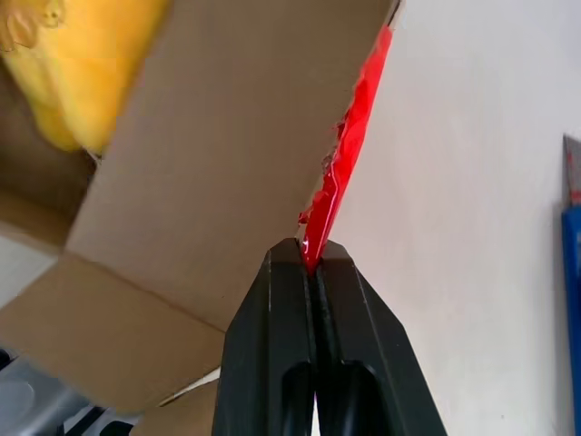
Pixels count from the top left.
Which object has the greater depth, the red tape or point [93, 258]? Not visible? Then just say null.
Point [93, 258].
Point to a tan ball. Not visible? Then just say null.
null
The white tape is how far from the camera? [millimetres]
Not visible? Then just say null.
null
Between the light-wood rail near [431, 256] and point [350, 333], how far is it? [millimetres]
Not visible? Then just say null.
null
